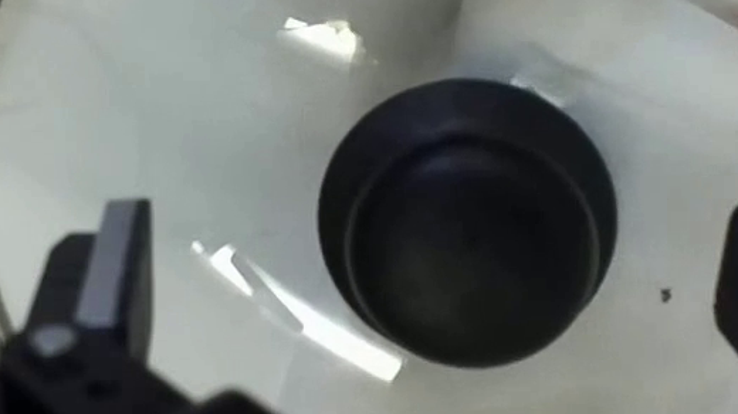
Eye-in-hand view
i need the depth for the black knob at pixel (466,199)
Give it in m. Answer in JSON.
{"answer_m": 0.196}
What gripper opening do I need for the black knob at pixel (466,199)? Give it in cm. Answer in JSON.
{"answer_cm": 5.8}
